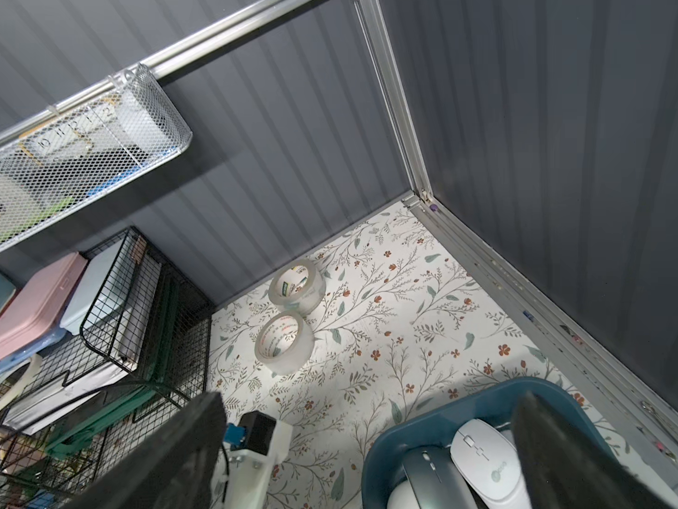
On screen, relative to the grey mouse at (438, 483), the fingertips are higher.
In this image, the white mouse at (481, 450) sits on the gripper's right.
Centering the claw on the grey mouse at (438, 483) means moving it 0.074 meters to the right and 0.311 meters down.
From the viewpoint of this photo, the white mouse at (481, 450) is 0.374 meters away.
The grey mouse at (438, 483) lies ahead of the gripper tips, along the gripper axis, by 0.137 meters.
